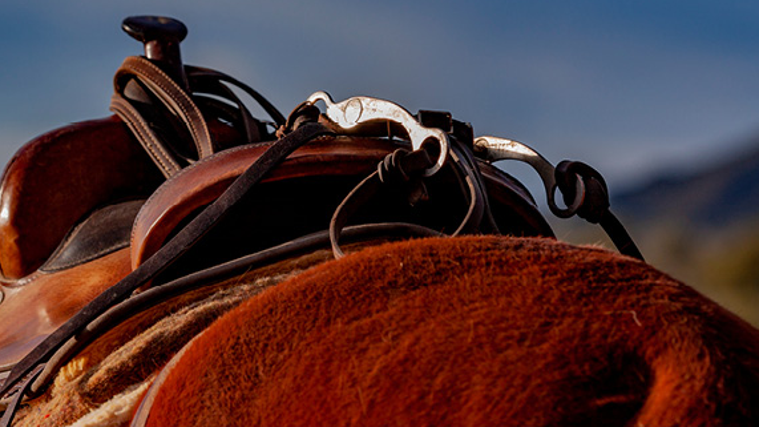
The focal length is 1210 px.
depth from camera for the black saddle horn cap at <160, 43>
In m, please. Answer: About 1.259 metres
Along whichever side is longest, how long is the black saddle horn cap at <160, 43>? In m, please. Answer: About 0.090 metres
